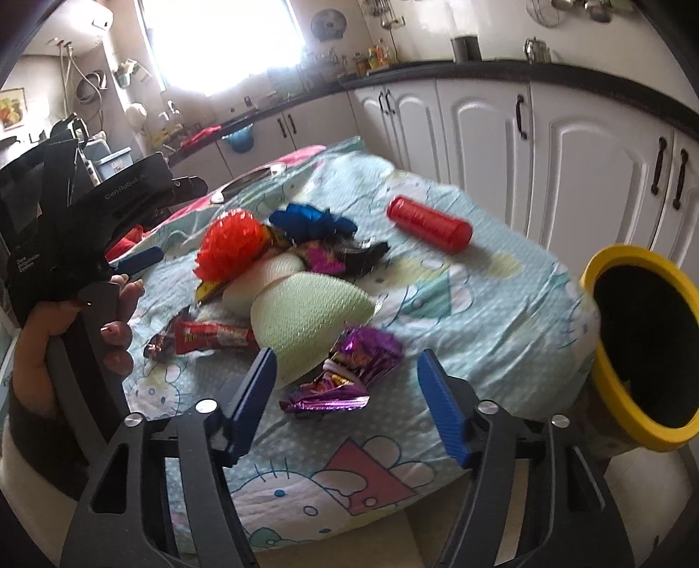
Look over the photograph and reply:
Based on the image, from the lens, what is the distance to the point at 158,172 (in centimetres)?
12.4

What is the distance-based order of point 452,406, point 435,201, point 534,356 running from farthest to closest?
point 435,201 > point 534,356 > point 452,406

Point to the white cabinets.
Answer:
(590, 175)

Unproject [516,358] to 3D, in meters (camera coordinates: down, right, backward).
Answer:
(0.043, 0.104, -0.137)

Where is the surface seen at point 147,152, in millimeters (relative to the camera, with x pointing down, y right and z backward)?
(-926, -1375, -1288)

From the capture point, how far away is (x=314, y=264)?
0.736 ft

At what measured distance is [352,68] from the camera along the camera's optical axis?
5.010 feet

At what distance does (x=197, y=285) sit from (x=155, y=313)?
0.246ft

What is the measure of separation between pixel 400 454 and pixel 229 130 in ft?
5.249

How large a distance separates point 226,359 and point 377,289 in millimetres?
138

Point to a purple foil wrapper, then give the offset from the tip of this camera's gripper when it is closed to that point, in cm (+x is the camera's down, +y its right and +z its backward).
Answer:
(350, 372), offset (1.2, 0.1, -1.9)

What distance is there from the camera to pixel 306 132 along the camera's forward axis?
4.508 ft

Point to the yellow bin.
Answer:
(612, 385)

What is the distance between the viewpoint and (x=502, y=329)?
0.154 metres

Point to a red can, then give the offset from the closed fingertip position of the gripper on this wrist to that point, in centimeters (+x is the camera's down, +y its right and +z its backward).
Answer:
[430, 223], offset (-9.5, 7.6, -10.3)

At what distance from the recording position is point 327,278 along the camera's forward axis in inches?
7.75

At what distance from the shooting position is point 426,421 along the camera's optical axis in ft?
0.429

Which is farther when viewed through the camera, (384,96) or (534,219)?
(384,96)

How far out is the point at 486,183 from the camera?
766 millimetres

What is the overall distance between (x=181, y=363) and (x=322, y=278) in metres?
0.158

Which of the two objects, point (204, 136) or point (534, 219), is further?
point (204, 136)
